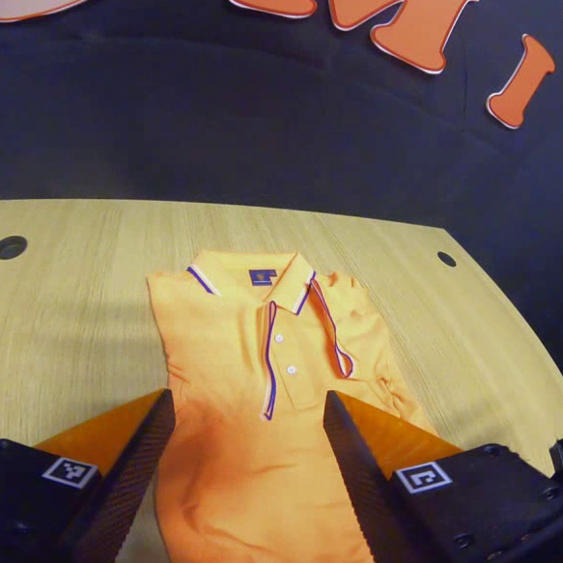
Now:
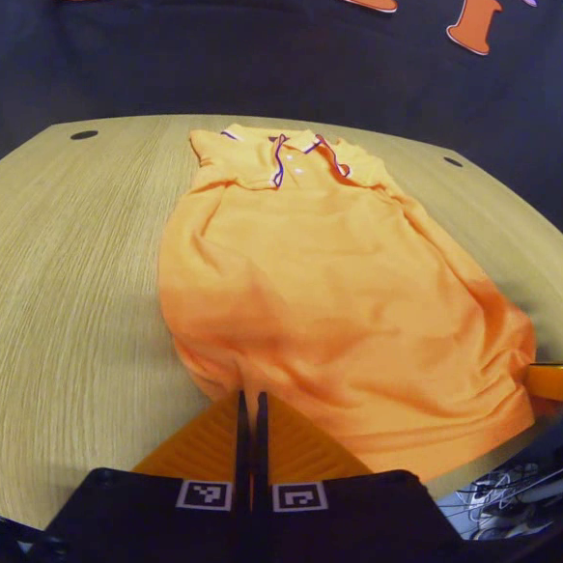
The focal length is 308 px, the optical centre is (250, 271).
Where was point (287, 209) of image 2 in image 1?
[280, 455]
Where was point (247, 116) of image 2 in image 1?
[216, 206]
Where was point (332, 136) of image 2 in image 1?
[323, 247]
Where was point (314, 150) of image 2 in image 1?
[307, 303]
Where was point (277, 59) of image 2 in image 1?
[267, 130]
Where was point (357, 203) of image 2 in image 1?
hidden
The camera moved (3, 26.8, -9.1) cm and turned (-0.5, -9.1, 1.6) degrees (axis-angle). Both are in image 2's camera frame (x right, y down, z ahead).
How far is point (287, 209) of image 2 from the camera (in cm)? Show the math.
Same point in image 1: (280, 455)
Lens distortion: too large to triangulate
Estimated depth ≈ 32.3 cm
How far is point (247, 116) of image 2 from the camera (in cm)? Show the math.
Same point in image 1: (216, 206)
Lens distortion: too large to triangulate
Estimated depth ≈ 63.8 cm
